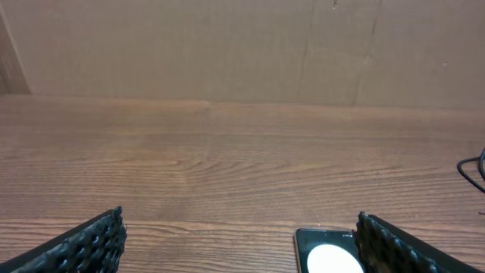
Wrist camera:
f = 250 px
Does the phone at 327,251 appear on the right-hand side relative to the gripper?
Answer: Yes.
Determine if the end effector, advanced 20 cm along its pointing direction, would still be short of the phone at 327,251.
Answer: No.
in gripper frame, up/down to the phone at 327,251 (cm)?
Answer: down by 15.7
